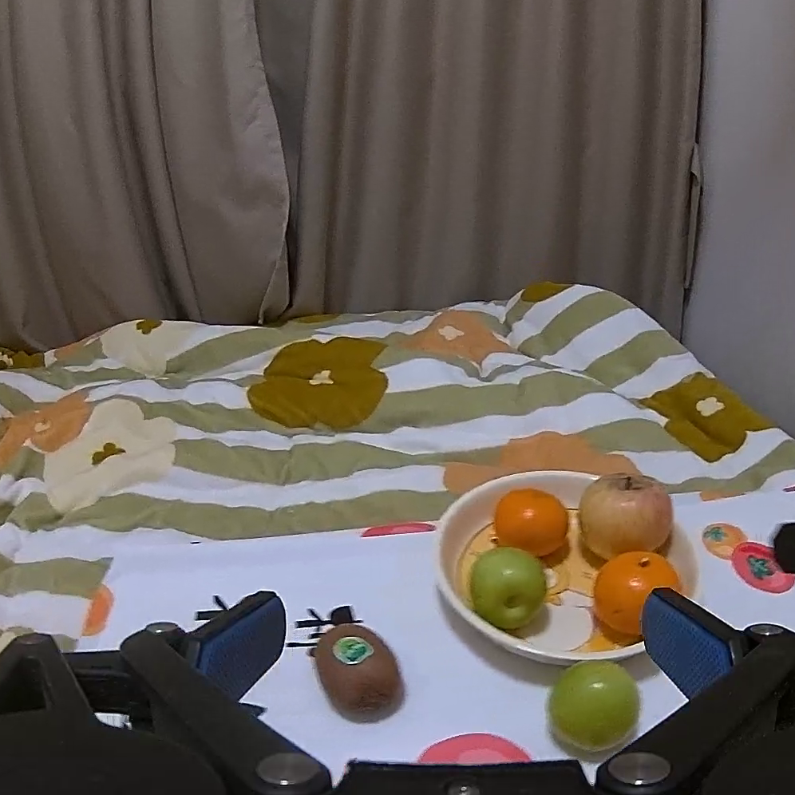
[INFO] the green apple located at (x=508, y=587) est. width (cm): 5.3
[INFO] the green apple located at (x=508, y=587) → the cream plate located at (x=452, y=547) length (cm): 8.4
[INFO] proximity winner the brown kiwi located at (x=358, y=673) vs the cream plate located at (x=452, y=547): brown kiwi
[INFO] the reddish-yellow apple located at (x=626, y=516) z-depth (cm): 41.4
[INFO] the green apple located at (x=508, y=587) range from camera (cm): 37.5
